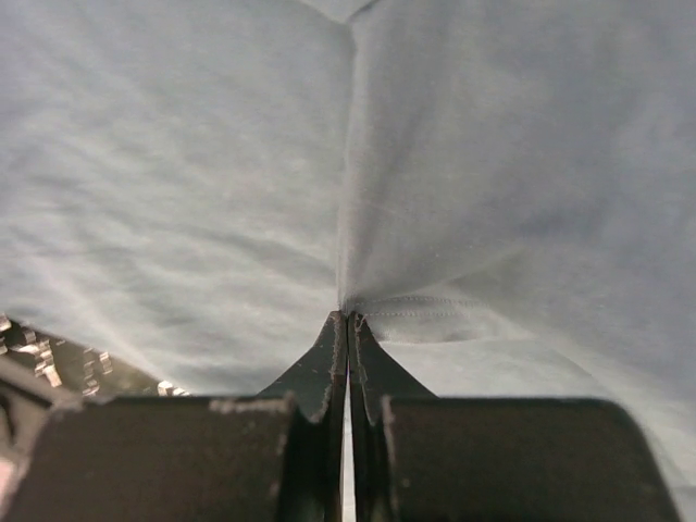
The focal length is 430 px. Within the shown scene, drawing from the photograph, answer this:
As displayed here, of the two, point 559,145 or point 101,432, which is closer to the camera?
point 101,432

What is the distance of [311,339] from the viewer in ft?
0.71

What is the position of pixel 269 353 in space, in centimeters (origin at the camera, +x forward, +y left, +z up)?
(23.2, 4.5, -4.8)

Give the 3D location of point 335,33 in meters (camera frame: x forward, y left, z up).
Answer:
(0.144, 0.006, 0.079)

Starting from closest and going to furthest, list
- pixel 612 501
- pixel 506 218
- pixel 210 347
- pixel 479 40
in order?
pixel 612 501
pixel 479 40
pixel 506 218
pixel 210 347

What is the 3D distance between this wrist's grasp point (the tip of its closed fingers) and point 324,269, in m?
0.05

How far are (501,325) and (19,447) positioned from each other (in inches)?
17.46

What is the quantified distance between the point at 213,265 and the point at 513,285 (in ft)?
0.46

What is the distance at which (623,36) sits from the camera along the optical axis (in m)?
0.12

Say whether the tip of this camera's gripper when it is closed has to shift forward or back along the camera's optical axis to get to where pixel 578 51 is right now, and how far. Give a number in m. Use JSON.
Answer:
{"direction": "back", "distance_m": 0.023}

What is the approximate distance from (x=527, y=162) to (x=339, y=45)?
0.08 m

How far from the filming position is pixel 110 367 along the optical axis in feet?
0.94

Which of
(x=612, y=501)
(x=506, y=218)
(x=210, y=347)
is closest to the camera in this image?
(x=612, y=501)

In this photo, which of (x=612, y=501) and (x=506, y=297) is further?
(x=506, y=297)

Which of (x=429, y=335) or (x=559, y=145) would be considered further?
(x=429, y=335)

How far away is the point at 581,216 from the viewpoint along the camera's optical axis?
14.9 cm

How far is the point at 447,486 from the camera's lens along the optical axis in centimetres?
3.0

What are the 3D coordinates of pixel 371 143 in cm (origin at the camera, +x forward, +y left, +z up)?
(15.3, -0.7, 4.4)

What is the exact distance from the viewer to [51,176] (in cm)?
21.3

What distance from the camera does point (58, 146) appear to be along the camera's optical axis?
20.2 cm

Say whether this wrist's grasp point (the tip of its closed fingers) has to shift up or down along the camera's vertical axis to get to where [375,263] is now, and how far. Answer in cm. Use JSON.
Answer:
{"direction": "up", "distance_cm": 2.0}

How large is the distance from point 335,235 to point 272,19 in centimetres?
8.4

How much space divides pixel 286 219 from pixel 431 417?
0.523 ft

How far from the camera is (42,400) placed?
33.5 centimetres

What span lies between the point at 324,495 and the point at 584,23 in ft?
0.46

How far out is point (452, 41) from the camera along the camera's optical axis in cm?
13.4

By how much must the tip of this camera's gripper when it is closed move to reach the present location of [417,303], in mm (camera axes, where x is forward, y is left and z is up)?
(16, -27, 5)
